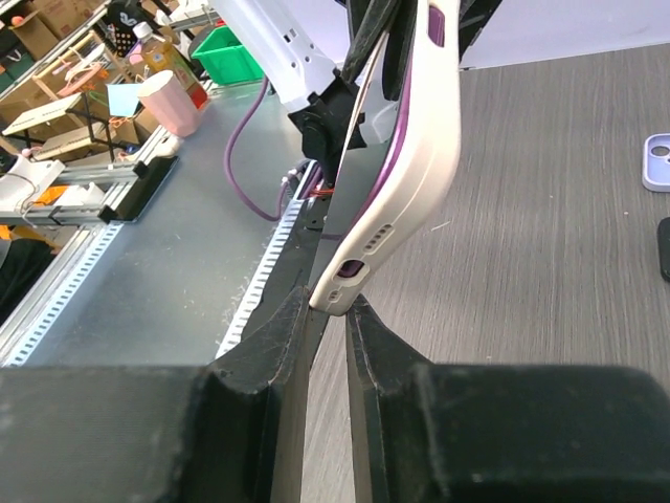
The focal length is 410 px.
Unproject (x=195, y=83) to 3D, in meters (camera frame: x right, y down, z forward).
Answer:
(-0.304, -0.361, 0.878)

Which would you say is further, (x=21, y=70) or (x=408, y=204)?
(x=21, y=70)

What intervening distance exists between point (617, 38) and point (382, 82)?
0.621 meters

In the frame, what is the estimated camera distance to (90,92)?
8.930ft

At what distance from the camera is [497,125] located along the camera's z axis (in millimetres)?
553

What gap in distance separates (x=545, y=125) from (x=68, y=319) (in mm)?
742

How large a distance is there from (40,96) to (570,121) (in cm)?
350.4

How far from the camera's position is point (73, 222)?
0.792m

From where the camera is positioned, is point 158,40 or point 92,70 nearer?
point 158,40

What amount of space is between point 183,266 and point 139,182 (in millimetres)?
279

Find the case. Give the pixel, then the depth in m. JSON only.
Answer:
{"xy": [424, 179], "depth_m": 0.092}

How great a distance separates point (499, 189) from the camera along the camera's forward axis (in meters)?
0.488

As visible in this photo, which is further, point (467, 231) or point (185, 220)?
point (185, 220)

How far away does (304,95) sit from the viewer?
45.5 centimetres

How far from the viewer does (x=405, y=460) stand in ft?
0.145

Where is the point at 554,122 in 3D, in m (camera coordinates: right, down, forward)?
(0.279, -0.165, 0.521)

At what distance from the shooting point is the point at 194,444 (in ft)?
0.118

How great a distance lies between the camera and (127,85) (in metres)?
2.618
